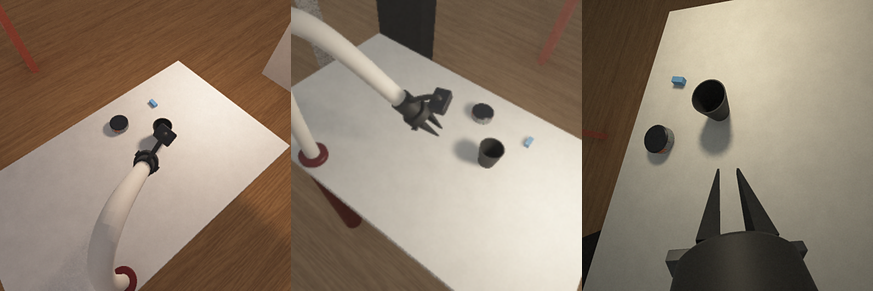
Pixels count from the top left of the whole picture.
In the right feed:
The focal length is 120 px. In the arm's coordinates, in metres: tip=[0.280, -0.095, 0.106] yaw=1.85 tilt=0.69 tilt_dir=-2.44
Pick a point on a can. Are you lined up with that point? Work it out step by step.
Can: at (659, 139)
Where the gripper would land if it went straight down: (743, 168)
Offset right in the picture ≈ -0.232 m
Offset up in the picture ≈ 0.088 m
Picture right, in the arm's axes = (cos(yaw), sin(yaw)) = (cos(1.85), sin(1.85)) = (-0.276, 0.961)
Picture up, in the arm's axes = (-sin(yaw), cos(yaw)) = (-0.961, -0.276)
Move = offset right × picture right + offset up × picture up = -0.232 × (-0.276, 0.961) + 0.088 × (-0.961, -0.276) = (-0.021, -0.247) m
Goal = tip + move = (0.280, -0.095) + (-0.021, -0.247) = (0.259, -0.342) m
Length of the move = √((-0.021)² + (-0.247)²) = 0.248 m
Lined up (within 0.02 m)? 0.248 ≥ 0.02, so no
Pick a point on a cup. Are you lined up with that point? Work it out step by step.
Cup: at (711, 99)
Where the gripper would land if it went straight down: (743, 168)
Offset right in the picture ≈ -0.074 m
Offset up in the picture ≈ 0.187 m
Picture right, in the arm's axes = (cos(yaw), sin(yaw)) = (cos(1.85), sin(1.85)) = (-0.276, 0.961)
Picture up, in the arm's axes = (-sin(yaw), cos(yaw)) = (-0.961, -0.276)
Move = offset right × picture right + offset up × picture up = -0.074 × (-0.276, 0.961) + 0.187 × (-0.961, -0.276) = (-0.159, -0.123) m
Goal = tip + move = (0.280, -0.095) + (-0.159, -0.123) = (0.121, -0.218) m
Length of the move = √((-0.159)² + (-0.123)²) = 0.201 m
Lined up (within 0.02 m)? 0.201 ≥ 0.02, so no
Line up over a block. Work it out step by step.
Block: at (678, 80)
Where the gripper would land if it went straight down: (743, 168)
Offset right in the picture ≈ -0.188 m
Offset up in the picture ≈ 0.278 m
Picture right, in the arm's axes = (cos(yaw), sin(yaw)) = (cos(1.85), sin(1.85)) = (-0.276, 0.961)
Picture up, in the arm's axes = (-sin(yaw), cos(yaw)) = (-0.961, -0.276)
Move = offset right × picture right + offset up × picture up = -0.188 × (-0.276, 0.961) + 0.278 × (-0.961, -0.276) = (-0.215, -0.257) m
Goal = tip + move = (0.280, -0.095) + (-0.215, -0.257) = (0.065, -0.352) m
Length of the move = √((-0.215)² + (-0.257)²) = 0.335 m
Lined up before the move (within 0.02 m)? 0.335 ≥ 0.02, so no
